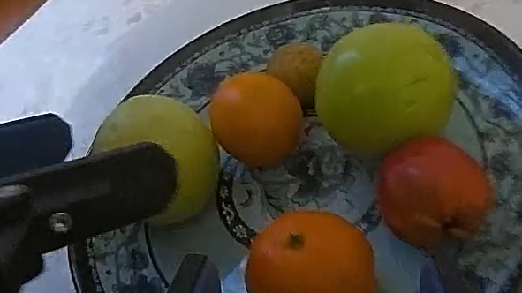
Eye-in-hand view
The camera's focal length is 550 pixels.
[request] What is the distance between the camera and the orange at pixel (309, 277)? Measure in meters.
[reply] 0.133 meters
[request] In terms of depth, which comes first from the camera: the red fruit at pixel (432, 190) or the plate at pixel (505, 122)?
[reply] the red fruit
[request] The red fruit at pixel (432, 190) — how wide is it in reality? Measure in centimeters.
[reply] 3.1 centimeters
